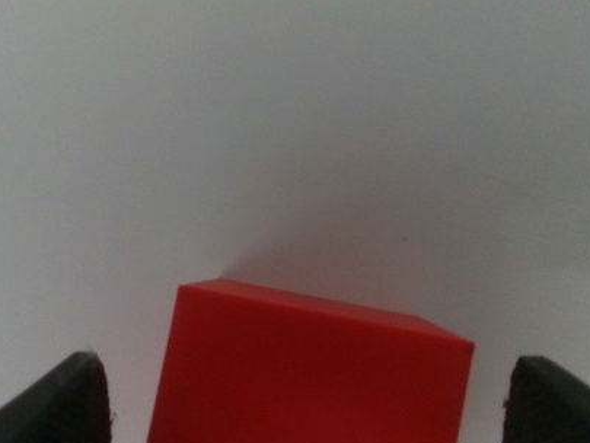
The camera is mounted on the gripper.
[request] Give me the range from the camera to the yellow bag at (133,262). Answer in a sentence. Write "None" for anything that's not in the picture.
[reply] None
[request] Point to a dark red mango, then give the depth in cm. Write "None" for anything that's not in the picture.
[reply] None
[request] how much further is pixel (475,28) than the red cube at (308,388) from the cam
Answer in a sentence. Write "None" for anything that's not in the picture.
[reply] Depth difference is 6.1 cm.
